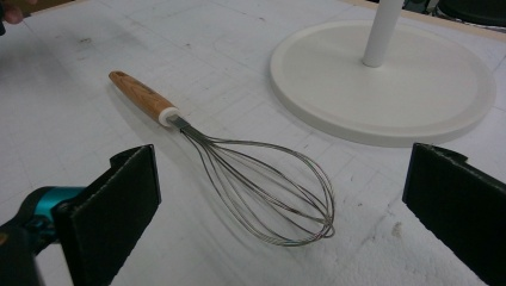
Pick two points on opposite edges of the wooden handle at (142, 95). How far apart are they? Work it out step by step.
Actual size ≈ 1.9 cm
Opposite edges: (136, 104), (148, 88)
Apparent size = sqrt((148 - 136)^2 + (104 - 88)^2) = 20 px
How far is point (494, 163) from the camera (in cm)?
18.4
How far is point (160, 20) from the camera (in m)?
0.40
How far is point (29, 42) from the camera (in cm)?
37.6
